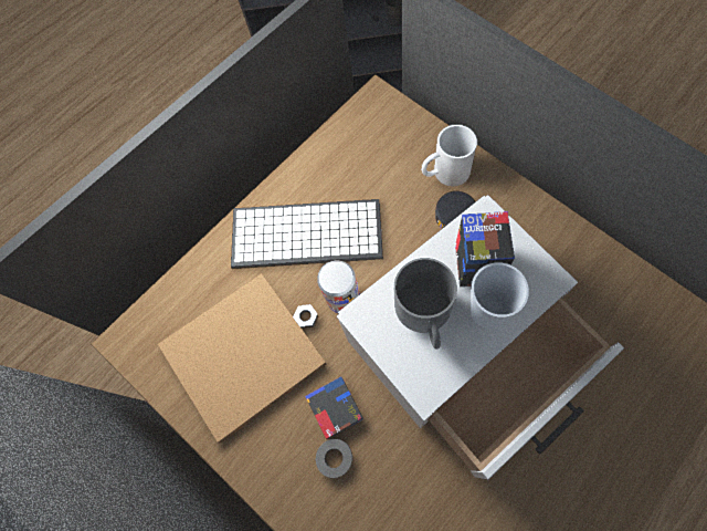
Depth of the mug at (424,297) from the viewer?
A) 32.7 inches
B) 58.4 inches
A) 32.7 inches
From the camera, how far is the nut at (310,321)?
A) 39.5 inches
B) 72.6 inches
A) 39.5 inches
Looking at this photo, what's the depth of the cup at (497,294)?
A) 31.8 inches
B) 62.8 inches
A) 31.8 inches
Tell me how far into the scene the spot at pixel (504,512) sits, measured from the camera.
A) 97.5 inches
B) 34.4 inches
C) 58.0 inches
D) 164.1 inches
B) 34.4 inches
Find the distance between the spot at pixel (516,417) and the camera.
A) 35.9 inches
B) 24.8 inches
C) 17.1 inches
A) 35.9 inches
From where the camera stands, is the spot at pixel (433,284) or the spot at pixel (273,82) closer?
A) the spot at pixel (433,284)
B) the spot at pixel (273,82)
A) the spot at pixel (433,284)
